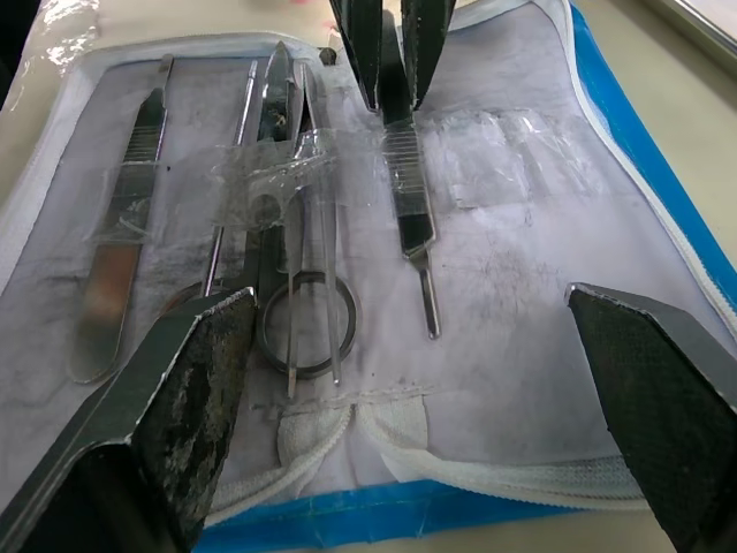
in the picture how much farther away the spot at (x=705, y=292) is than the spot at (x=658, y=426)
about 29 mm
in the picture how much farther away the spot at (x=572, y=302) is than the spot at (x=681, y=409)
about 32 mm
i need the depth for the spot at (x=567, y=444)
about 86 mm
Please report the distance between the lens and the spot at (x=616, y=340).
about 82 mm
